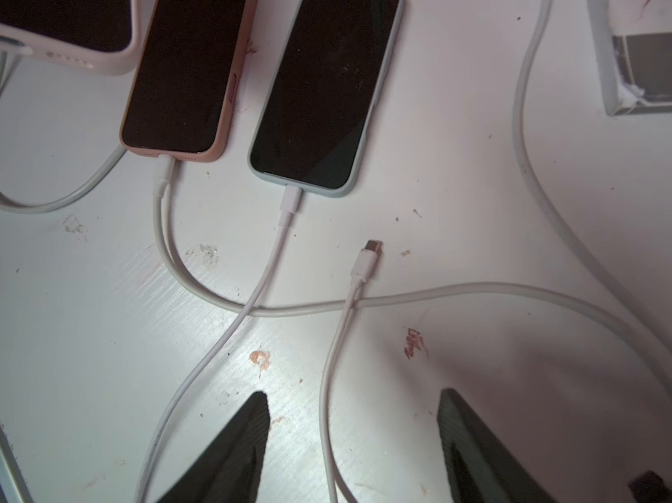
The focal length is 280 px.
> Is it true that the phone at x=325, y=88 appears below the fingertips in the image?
No.
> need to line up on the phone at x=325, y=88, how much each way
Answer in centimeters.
Left by 1.8 cm, up by 9.1 cm.
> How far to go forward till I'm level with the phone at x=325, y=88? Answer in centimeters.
15.3 cm.
